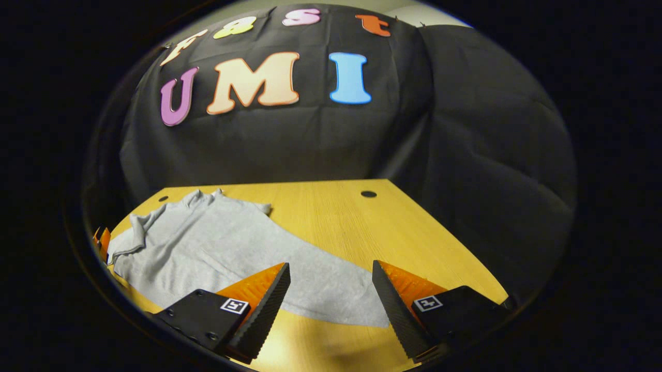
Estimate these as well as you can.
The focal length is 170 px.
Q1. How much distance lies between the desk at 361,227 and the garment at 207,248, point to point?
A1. Around 36.8 cm

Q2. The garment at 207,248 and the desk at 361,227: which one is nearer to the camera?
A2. The garment

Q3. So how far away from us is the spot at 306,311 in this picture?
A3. Around 17.3 cm

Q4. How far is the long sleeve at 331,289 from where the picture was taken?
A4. Around 21.9 cm

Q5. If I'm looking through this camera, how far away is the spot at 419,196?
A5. Around 82.8 cm

